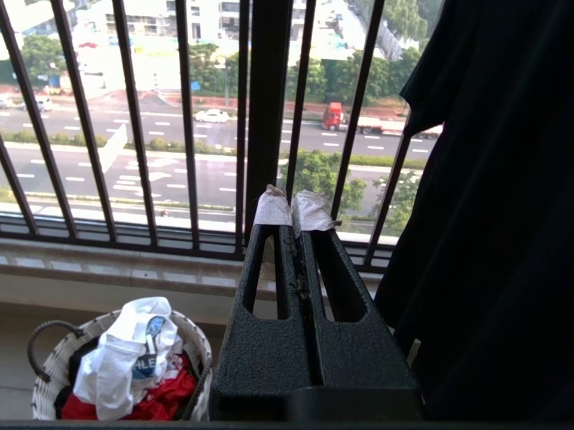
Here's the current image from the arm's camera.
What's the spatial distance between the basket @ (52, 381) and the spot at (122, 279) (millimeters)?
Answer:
345 millimeters
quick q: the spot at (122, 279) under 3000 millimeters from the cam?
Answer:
yep
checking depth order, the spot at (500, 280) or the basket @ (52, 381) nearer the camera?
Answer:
the spot at (500, 280)
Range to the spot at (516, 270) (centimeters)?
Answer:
42.4 centimeters
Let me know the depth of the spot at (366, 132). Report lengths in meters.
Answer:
0.925 meters
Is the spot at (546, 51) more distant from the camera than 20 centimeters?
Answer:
yep
